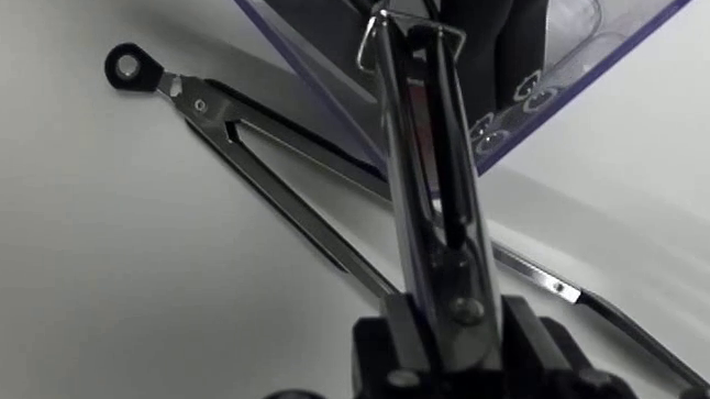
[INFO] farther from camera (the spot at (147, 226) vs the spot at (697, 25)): spot at (147, 226)
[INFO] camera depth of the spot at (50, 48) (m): 0.42
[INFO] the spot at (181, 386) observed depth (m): 0.43
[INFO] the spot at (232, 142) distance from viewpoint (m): 0.39
